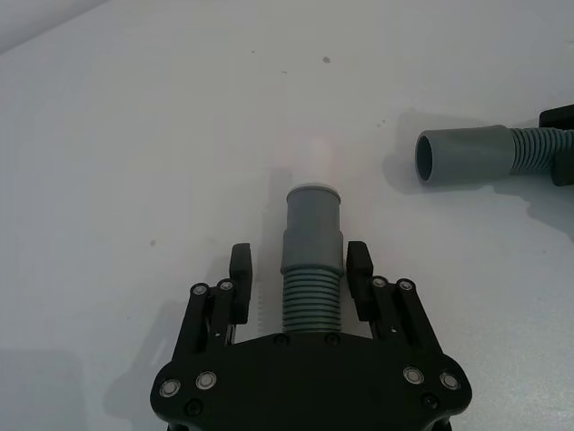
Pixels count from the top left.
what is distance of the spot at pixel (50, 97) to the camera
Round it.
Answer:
It's roughly 24 centimetres from the lens.
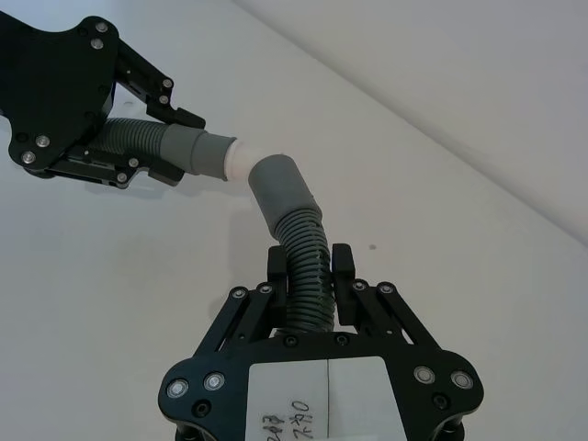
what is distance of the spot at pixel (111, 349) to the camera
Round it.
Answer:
It's roughly 23 centimetres from the lens.
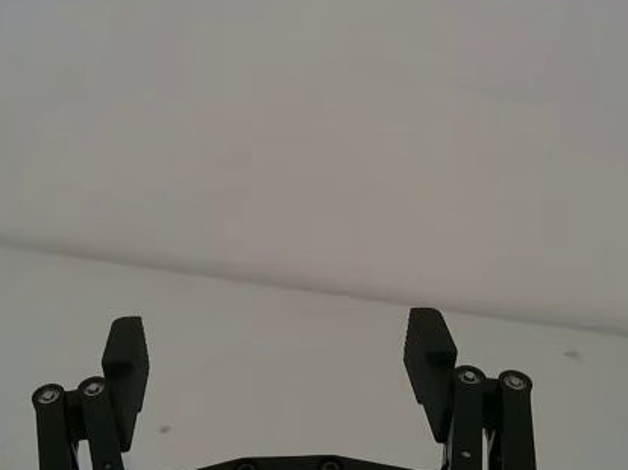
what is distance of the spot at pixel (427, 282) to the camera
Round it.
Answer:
It's roughly 54 centimetres from the lens.
